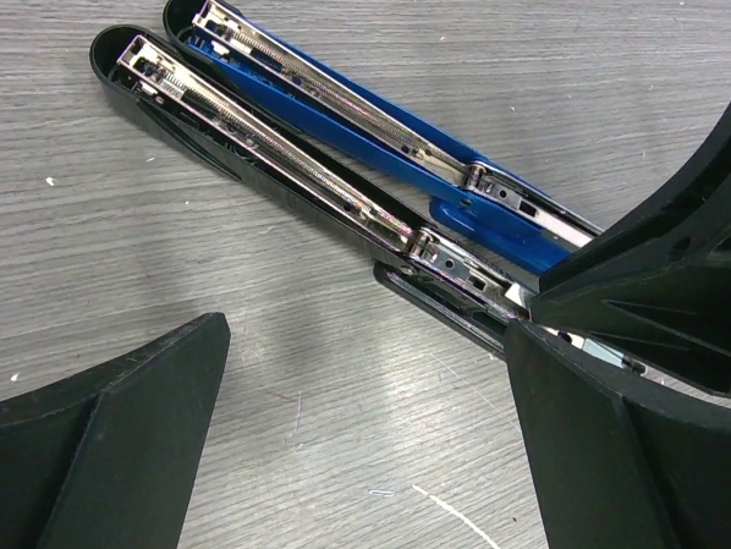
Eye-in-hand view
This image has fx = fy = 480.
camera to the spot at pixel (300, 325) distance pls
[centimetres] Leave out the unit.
21.1
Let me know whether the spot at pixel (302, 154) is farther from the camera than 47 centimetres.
Nope.
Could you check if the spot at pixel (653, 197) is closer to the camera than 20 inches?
Yep.
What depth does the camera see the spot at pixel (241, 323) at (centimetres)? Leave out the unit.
20.2
